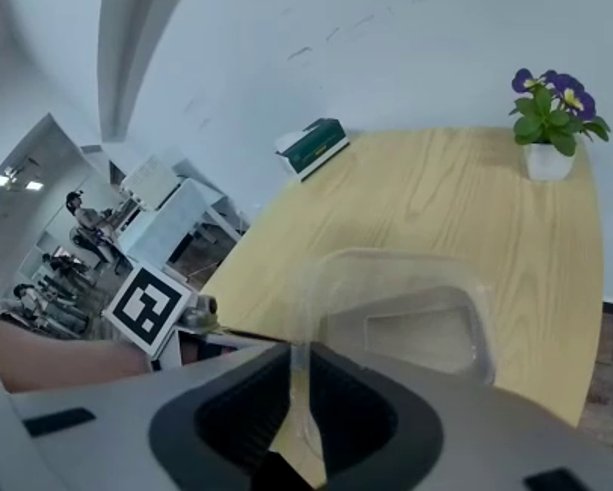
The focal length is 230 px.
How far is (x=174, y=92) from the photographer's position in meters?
0.78

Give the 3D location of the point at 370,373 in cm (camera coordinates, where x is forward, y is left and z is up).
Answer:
(7.5, -2.3, -4.6)

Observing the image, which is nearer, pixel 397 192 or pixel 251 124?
pixel 397 192

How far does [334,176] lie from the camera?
482 millimetres

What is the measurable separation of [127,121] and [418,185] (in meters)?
1.97

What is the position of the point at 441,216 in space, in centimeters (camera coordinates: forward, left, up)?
(29.4, -19.1, 3.9)

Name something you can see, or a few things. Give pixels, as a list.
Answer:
- clear plastic lid [400, 311]

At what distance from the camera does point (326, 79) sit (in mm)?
467

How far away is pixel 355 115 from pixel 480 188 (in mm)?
364

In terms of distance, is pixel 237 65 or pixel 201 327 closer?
pixel 201 327

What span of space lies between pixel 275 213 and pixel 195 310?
0.33 m

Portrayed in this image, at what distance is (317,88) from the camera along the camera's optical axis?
0.50m

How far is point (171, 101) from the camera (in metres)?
0.85

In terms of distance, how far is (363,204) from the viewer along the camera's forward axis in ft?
1.27

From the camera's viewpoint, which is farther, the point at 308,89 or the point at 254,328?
the point at 308,89

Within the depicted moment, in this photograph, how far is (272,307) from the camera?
0.35 metres

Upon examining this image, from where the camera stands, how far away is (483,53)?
257mm

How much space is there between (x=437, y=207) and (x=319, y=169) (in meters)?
0.30
